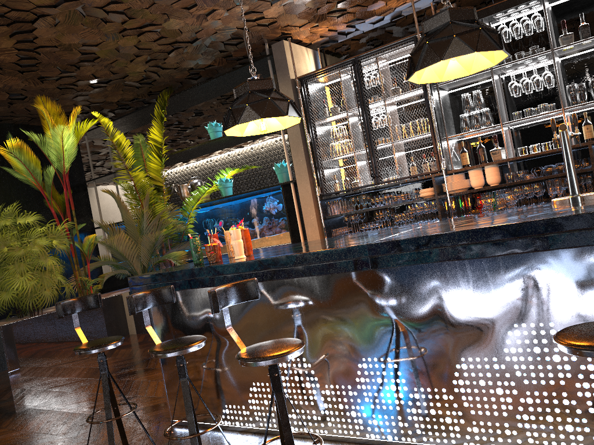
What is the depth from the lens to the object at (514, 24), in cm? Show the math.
Edge pixels: (513, 14), (518, 39)
True size across the view: about 25.6 cm
Apparent size = sqrt((518 - 513)^2 + (39 - 14)^2) = 25 px
Focal length: about 510 px
Depth = focal length * true size / apparent size = 510 * 25.6 / 25 = 522.2 cm
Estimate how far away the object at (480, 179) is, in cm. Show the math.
Edge pixels: (469, 179), (500, 173)
True size across the view: about 32.7 cm
Apparent size = sqrt((500 - 469)^2 + (179 - 173)^2) = 32 px
Depth = focal length * true size / apparent size = 510 * 32.7 / 32 = 521.2 cm
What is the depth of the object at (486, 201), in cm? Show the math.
Edge pixels: (486, 192), (488, 212)
True size across the view: about 22.2 cm
Apparent size = sqrt((488 - 486)^2 + (212 - 192)^2) = 20 px
Depth = focal length * true size / apparent size = 510 * 22.2 / 20 = 566.1 cm
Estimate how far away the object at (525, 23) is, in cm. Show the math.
Edge pixels: (523, 12), (530, 35)
True size across the view: about 23.4 cm
Apparent size = sqrt((530 - 523)^2 + (35 - 12)^2) = 24 px
Depth = focal length * true size / apparent size = 510 * 23.4 / 24 = 497.2 cm
